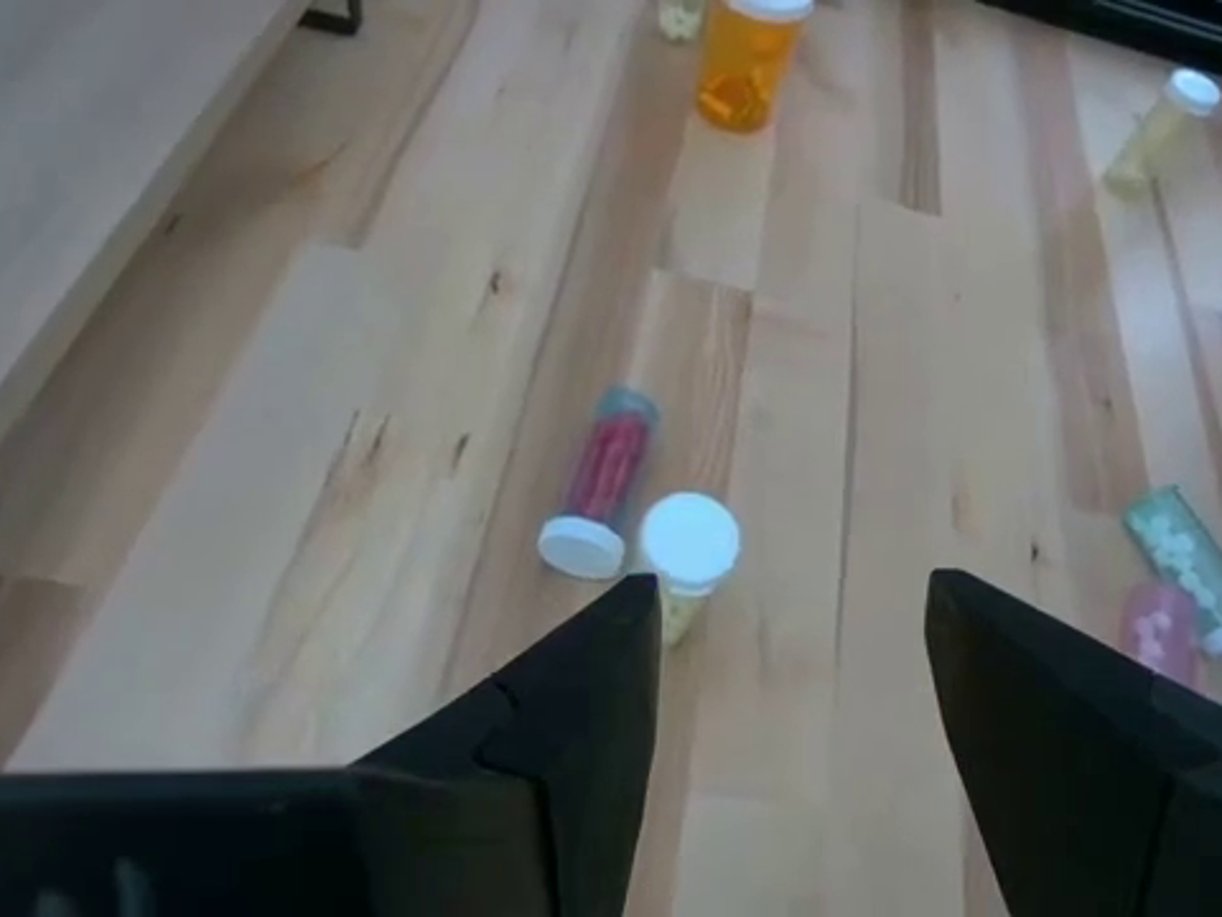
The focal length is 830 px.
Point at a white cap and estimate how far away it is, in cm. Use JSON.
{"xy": [584, 548], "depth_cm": 25.5}
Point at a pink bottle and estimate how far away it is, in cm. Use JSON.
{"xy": [1159, 610], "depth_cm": 30.0}
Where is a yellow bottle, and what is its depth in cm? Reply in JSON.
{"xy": [1187, 100], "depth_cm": 39.9}
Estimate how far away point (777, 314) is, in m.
0.348
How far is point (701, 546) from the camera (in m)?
0.216
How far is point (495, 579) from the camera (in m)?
0.262
